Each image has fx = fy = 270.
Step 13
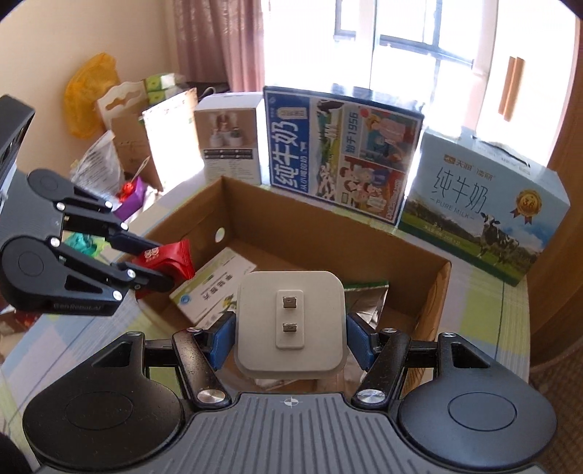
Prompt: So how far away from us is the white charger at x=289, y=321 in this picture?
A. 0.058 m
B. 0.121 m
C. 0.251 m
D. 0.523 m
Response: B. 0.121 m

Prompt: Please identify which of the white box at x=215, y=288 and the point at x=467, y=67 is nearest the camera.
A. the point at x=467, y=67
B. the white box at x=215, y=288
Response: B. the white box at x=215, y=288

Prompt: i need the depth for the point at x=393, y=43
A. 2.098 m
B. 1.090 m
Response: B. 1.090 m

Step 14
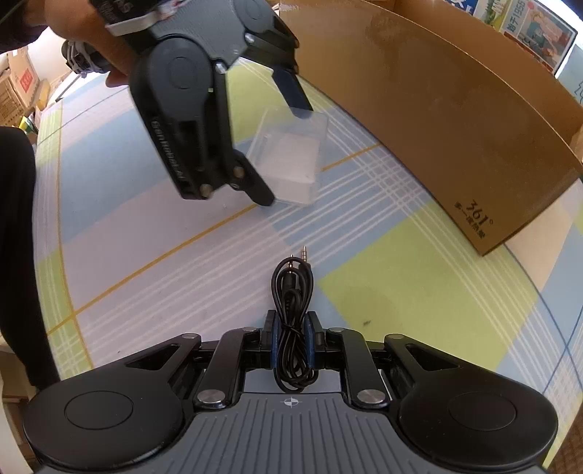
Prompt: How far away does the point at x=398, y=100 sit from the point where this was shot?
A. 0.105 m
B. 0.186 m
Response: B. 0.186 m

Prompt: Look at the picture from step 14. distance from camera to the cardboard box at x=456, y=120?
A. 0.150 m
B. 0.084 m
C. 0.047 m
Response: A. 0.150 m

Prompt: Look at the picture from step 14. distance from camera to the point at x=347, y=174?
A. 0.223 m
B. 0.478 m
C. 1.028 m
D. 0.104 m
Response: A. 0.223 m

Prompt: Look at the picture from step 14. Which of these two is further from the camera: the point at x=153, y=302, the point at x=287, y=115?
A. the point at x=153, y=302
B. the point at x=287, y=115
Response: B. the point at x=287, y=115

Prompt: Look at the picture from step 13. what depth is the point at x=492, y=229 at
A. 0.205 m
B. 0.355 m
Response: B. 0.355 m

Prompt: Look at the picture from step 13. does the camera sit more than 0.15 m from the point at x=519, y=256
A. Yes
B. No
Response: A. Yes

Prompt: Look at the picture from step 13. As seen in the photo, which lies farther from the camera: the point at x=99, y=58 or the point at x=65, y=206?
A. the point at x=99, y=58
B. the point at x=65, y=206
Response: A. the point at x=99, y=58

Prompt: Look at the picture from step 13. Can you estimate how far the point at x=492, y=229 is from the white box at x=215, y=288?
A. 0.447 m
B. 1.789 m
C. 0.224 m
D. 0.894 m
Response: A. 0.447 m

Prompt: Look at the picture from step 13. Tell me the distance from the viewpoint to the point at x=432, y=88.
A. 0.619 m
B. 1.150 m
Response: B. 1.150 m

